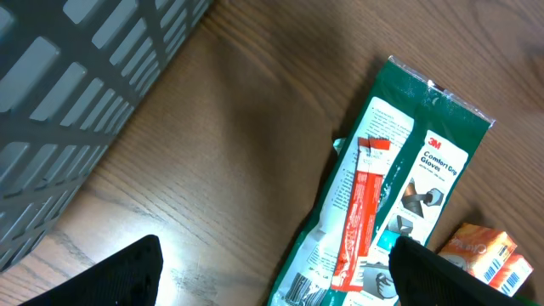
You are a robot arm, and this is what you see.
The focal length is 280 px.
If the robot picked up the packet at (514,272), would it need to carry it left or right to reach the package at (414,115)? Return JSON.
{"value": "left"}
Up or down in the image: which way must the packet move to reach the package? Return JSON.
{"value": "up"}
